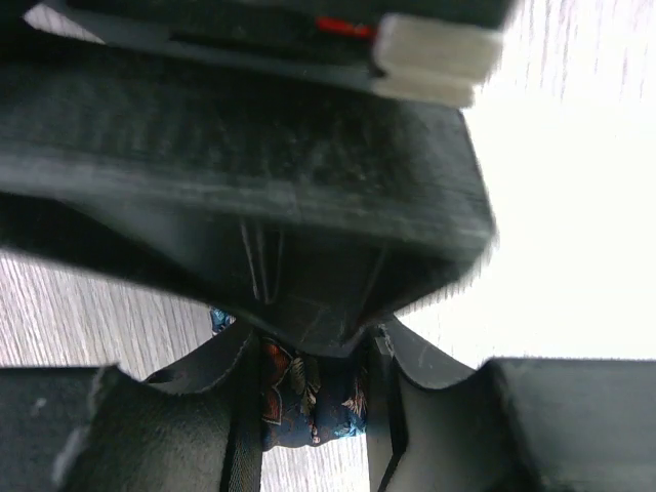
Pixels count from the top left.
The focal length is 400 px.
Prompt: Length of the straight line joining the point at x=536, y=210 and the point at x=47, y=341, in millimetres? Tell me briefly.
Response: The distance separating the point at x=536, y=210 and the point at x=47, y=341 is roughly 207 mm.

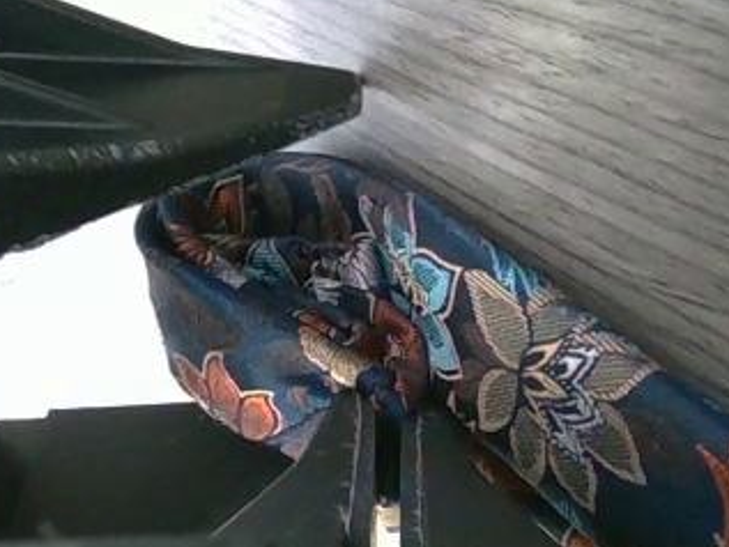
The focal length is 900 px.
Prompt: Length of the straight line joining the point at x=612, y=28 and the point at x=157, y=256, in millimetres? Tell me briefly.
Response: The distance separating the point at x=612, y=28 and the point at x=157, y=256 is roughly 91 mm.

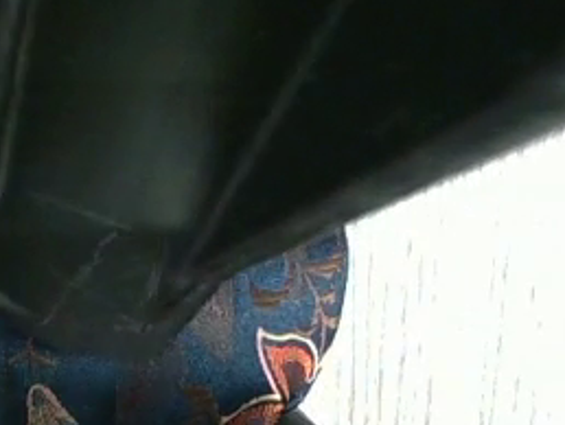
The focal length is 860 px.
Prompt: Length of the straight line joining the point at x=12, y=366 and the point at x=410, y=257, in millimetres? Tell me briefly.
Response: The distance separating the point at x=12, y=366 and the point at x=410, y=257 is roughly 86 mm.

